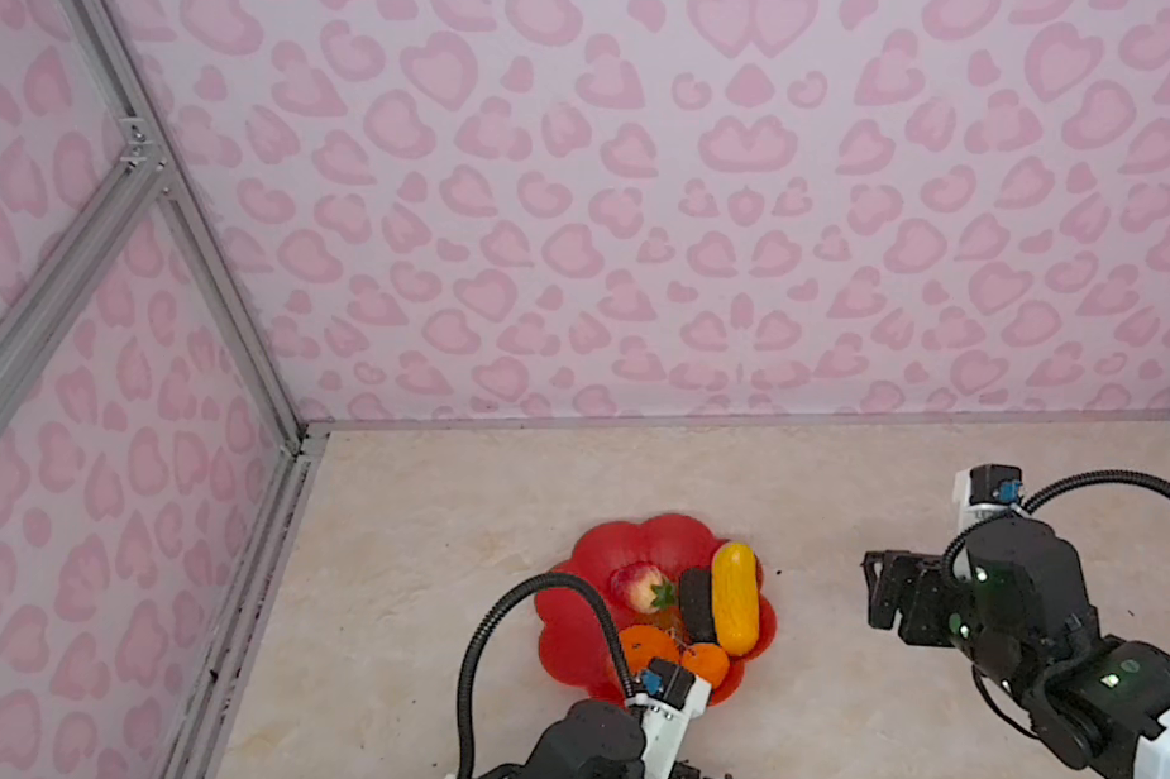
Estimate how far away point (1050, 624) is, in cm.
59.8
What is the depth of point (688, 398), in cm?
124.8
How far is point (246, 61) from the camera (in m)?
0.910
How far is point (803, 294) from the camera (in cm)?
112.4
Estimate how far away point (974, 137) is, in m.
0.981
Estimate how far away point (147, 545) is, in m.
0.981
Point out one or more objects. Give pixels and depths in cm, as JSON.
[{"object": "left aluminium frame post", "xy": [143, 129], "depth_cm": 92.2}]
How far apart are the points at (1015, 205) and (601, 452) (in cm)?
56.6
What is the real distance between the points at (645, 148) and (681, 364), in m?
0.293
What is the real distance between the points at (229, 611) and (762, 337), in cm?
71.3
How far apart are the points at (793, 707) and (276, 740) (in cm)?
52.7
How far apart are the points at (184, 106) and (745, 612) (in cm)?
75.8
